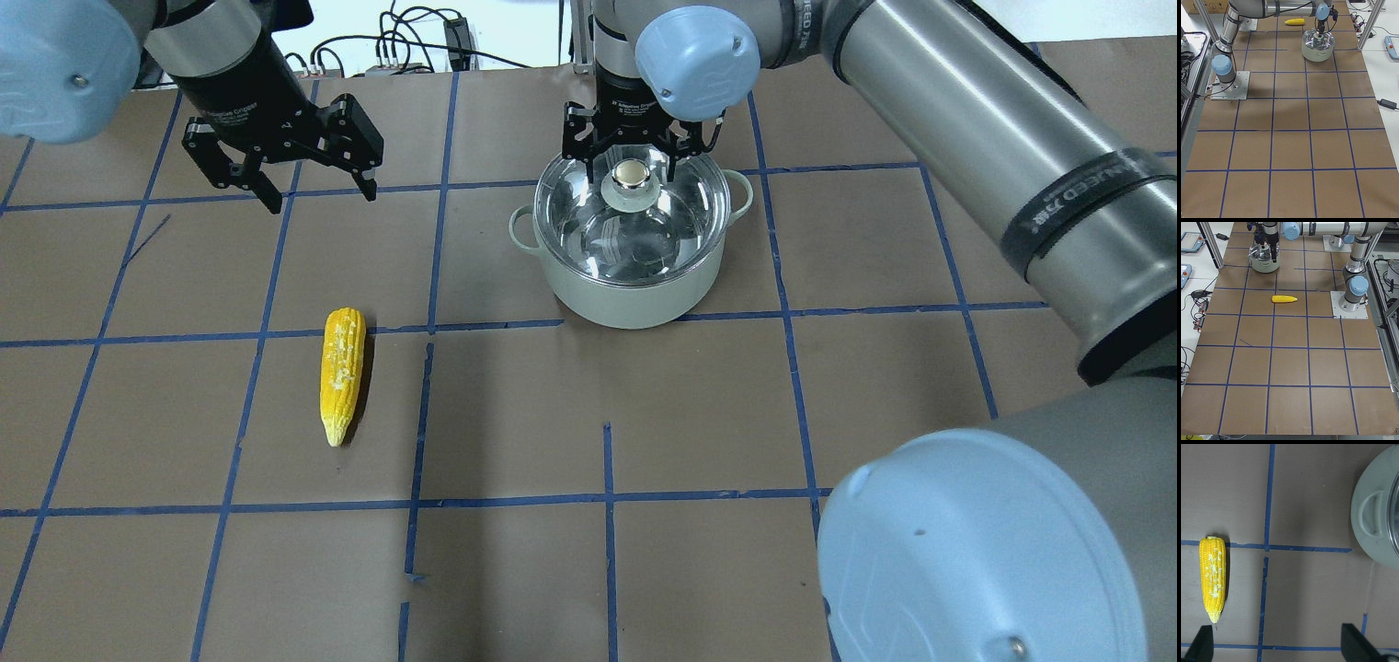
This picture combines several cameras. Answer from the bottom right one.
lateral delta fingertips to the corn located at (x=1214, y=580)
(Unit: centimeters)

Should be 10.0 centimeters to the left.

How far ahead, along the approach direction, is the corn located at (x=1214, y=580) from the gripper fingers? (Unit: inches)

The corn located at (x=1214, y=580): 9.6 inches.

